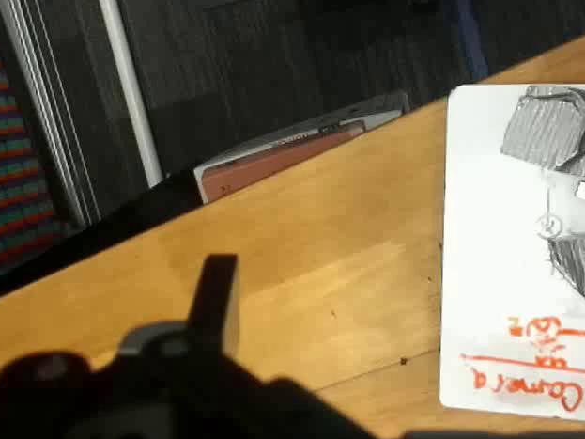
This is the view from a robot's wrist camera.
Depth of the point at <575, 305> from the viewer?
About 406mm
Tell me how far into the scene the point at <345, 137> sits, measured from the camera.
About 1047mm
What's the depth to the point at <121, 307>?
About 488mm
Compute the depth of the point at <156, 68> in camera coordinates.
About 1381mm
